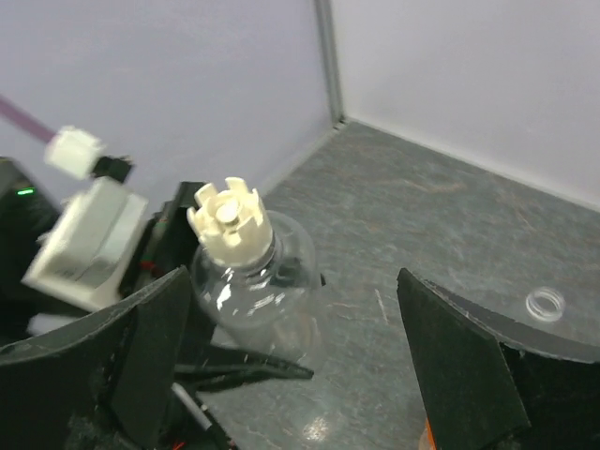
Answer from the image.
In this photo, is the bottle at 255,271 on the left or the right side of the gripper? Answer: left
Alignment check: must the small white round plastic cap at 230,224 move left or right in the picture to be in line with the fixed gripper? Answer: right
